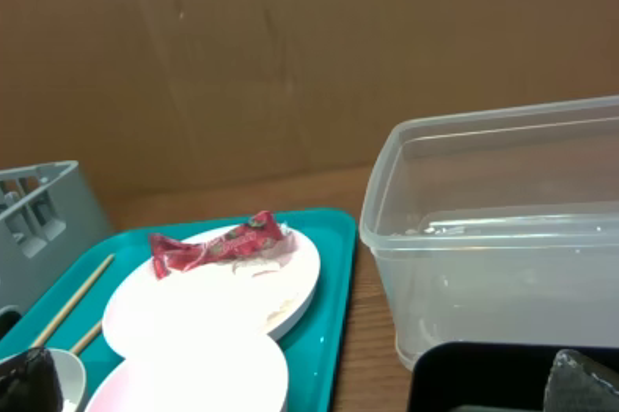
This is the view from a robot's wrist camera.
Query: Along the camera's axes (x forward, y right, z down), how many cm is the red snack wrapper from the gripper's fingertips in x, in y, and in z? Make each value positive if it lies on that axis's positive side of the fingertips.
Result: (37.7, -11.4, 2.6)
